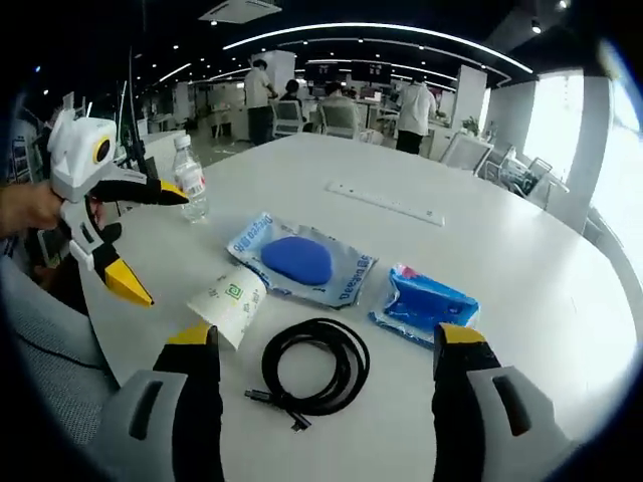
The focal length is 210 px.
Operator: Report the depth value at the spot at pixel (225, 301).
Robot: 0.186 meters, roughly.
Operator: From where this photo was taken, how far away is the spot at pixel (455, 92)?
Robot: Maybe 3.584 meters.
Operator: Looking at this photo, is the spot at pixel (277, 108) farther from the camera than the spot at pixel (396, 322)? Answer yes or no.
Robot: Yes.
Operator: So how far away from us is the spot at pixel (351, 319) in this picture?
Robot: Looks like 0.243 meters.
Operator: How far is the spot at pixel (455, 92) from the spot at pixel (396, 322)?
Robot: approx 5.859 meters
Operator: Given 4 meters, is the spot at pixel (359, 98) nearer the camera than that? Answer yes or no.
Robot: Yes.
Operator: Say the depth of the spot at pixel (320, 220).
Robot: I'd estimate 0.405 meters.
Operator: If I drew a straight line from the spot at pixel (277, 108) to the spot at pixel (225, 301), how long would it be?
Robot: Roughly 3.108 meters in a straight line.
